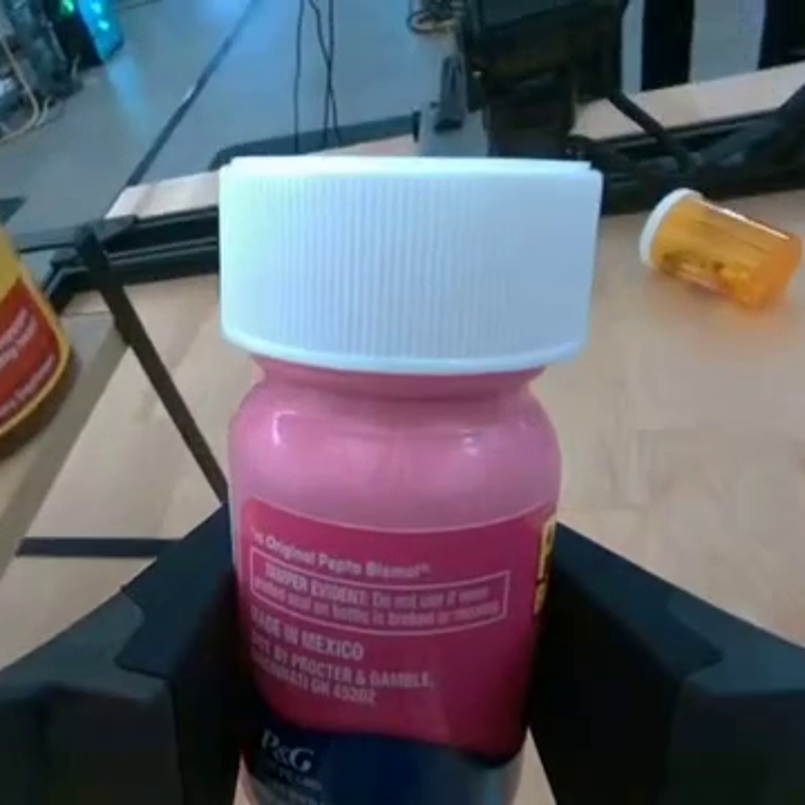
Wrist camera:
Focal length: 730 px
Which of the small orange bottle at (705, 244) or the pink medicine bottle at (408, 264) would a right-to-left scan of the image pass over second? The pink medicine bottle
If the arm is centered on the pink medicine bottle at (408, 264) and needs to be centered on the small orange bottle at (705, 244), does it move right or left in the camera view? Right
